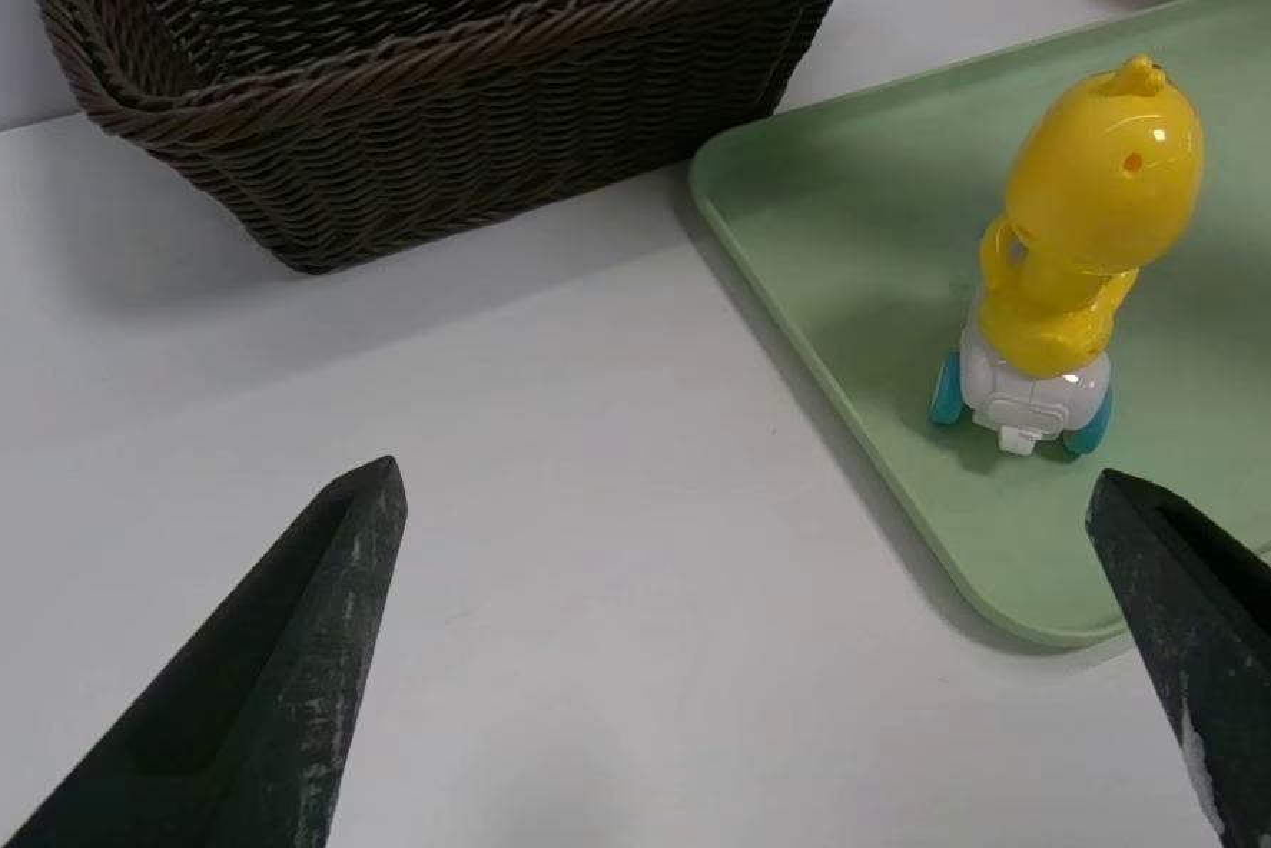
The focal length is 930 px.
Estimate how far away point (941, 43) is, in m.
0.46
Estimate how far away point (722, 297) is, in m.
0.37
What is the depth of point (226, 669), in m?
0.08
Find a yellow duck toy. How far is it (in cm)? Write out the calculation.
Position in the image: (1104, 184)
Opposite edges: (1000, 443), (1152, 61)
Span in the image = √((1152 - 1000)² + (443 - 61)²) = 411 px
True span ≈ 11.6 cm
Distance from the camera = focal length · true span / span in the image = 930 · 11.6 / 411 = 26.2 cm
